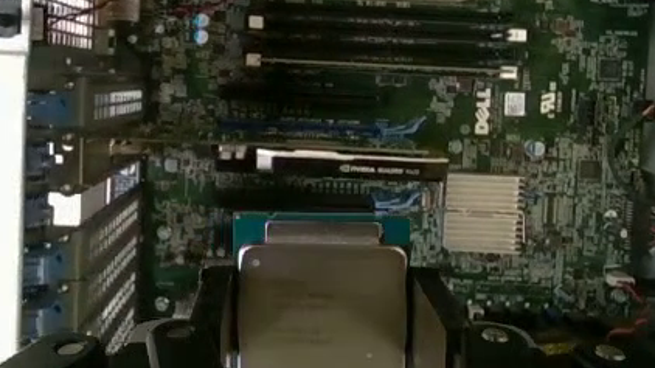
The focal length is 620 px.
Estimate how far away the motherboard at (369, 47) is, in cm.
35.4
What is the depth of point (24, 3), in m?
0.20
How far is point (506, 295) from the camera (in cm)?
35.5
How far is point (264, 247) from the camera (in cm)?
15.5
